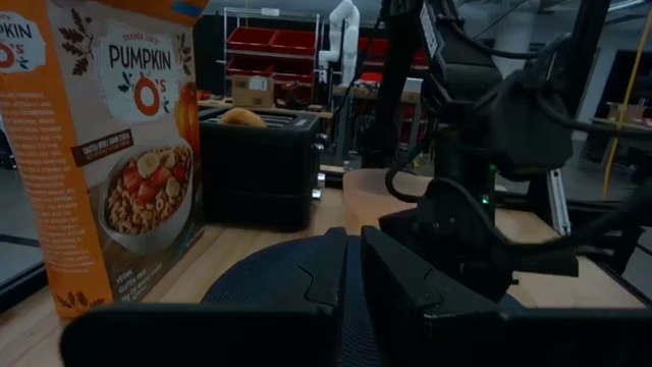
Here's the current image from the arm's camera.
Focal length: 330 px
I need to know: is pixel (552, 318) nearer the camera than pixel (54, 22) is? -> yes
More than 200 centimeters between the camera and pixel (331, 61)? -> yes
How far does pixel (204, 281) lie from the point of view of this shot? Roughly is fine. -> The photo places pixel (204, 281) at a depth of 40 centimeters.
